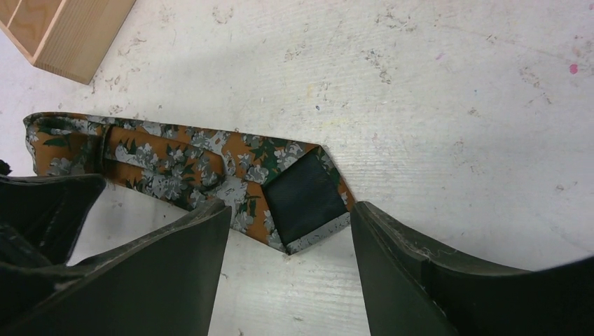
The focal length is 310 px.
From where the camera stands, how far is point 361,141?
20.8cm

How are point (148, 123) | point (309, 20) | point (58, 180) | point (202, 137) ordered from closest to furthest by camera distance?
point (58, 180) < point (309, 20) < point (202, 137) < point (148, 123)

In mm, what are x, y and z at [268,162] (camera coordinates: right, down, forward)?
(-19, -4, 227)

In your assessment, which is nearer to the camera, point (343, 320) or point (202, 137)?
point (343, 320)

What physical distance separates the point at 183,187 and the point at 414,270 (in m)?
0.22

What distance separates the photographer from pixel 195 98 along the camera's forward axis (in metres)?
0.27

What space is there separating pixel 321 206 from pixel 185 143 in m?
0.13

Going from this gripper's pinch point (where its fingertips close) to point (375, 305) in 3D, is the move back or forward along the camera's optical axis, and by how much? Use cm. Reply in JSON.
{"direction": "back", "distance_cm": 4.1}

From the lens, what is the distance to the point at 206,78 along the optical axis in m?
0.27

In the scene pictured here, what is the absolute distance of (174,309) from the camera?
84 millimetres

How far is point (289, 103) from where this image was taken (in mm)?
234

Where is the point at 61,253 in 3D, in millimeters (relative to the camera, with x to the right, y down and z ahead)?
(-151, 55, 194)

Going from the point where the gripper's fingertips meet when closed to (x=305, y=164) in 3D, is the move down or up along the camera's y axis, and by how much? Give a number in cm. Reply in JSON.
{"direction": "up", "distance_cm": 2.1}

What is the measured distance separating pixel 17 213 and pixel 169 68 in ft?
0.57

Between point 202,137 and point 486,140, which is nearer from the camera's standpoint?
point 486,140

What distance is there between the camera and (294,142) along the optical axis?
22.2 centimetres

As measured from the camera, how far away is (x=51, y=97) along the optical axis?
0.37 m

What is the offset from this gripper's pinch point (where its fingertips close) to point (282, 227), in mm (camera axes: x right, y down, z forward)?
(-6, 24, 66)

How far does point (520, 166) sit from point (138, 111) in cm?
31.8

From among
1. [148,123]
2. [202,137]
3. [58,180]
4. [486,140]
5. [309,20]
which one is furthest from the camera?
[148,123]

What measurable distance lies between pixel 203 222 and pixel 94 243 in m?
0.26

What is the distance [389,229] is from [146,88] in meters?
0.29

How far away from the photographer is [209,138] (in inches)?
10.11

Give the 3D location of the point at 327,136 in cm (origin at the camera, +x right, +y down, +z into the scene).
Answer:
(2.3, -2.2, 21.8)

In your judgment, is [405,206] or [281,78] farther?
[281,78]

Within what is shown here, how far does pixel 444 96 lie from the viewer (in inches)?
7.47

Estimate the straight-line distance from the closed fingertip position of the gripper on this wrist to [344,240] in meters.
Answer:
0.07
